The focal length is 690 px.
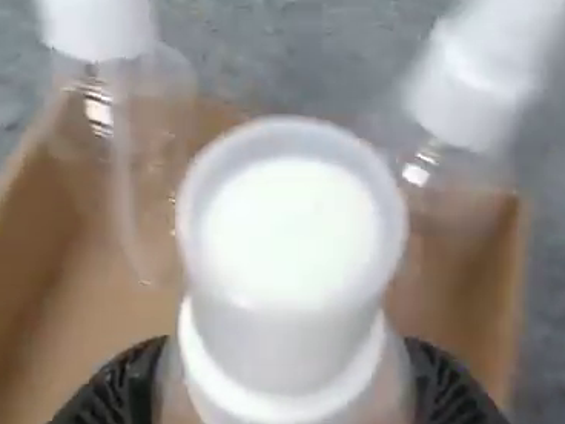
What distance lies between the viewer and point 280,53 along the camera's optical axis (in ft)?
1.32

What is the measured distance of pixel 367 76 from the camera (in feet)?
1.30

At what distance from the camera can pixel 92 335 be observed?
0.976ft

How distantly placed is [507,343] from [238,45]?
23.3 cm

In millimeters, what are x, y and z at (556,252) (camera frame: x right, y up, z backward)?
(132, -20, -329)

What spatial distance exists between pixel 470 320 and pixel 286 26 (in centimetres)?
20.9

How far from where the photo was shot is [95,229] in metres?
0.32

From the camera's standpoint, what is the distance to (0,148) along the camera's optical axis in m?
0.36

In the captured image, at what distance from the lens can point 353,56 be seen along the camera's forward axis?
40.4cm

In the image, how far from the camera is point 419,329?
323 mm

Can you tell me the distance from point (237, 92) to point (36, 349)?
17.5 cm

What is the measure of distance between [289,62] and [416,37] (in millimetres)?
80

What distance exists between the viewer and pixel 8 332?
0.28 metres

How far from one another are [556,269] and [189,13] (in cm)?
25.4

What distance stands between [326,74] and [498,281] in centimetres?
16.5

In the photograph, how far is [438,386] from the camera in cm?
11.4

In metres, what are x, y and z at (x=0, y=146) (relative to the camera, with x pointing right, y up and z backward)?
(-0.141, 0.033, -0.357)

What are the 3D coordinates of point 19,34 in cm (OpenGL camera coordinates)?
(-14.6, 9.9, -39.8)

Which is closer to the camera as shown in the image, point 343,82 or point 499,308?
point 499,308
